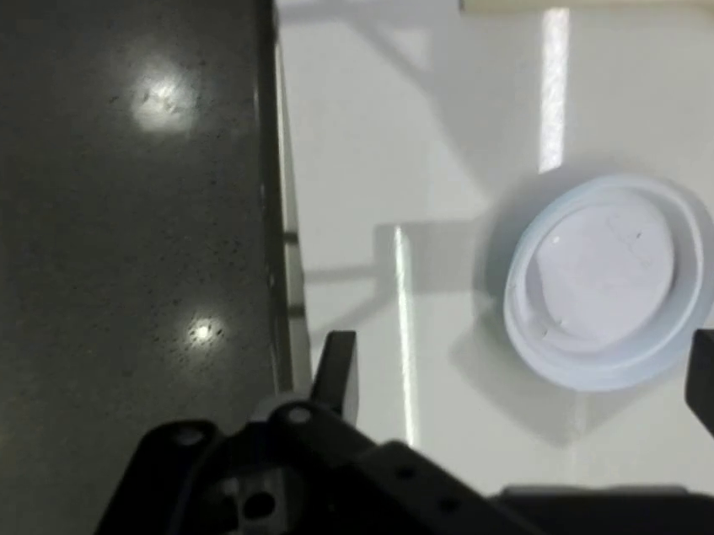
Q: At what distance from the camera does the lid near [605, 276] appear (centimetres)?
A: 25.9
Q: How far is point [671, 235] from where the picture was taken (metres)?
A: 0.256
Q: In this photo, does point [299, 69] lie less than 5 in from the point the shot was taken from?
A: no
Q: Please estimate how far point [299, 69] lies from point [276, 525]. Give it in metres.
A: 0.157
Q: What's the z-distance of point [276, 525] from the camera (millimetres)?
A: 118
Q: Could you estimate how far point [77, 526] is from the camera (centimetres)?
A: 124.6
